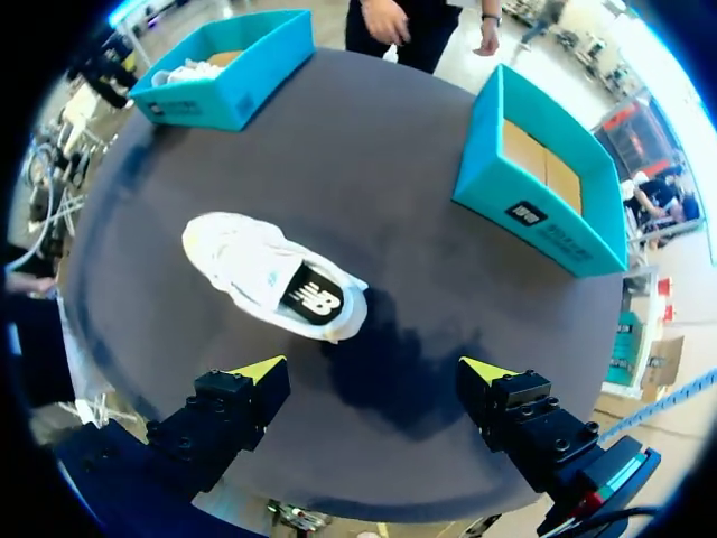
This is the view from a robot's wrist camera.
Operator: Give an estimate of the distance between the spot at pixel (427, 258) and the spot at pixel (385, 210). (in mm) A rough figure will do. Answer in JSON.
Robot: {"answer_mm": 96}
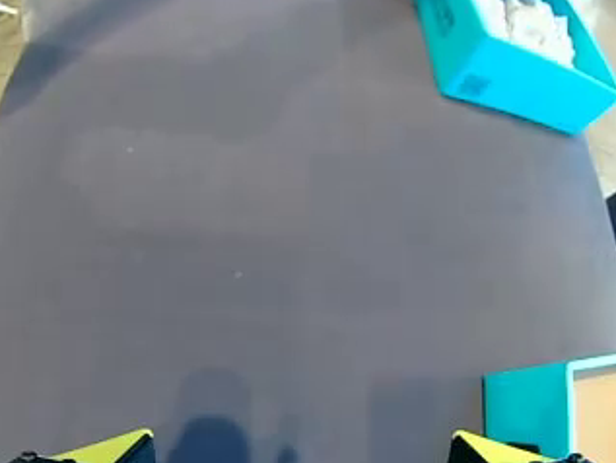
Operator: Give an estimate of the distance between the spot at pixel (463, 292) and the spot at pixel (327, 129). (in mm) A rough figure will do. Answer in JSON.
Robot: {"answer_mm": 263}
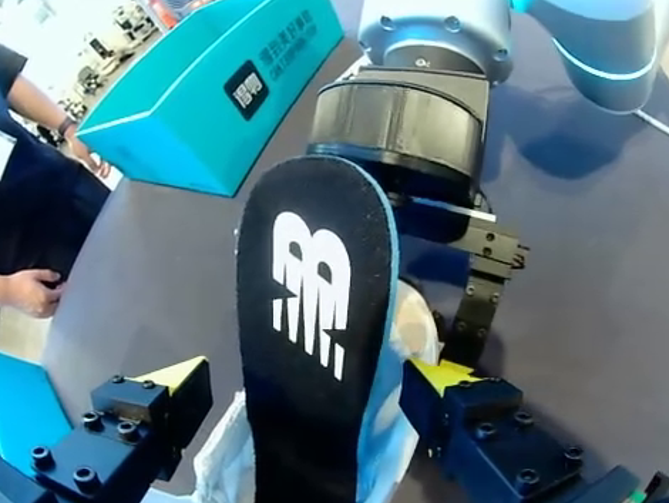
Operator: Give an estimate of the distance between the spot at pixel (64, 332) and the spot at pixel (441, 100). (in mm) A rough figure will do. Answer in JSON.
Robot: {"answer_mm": 576}
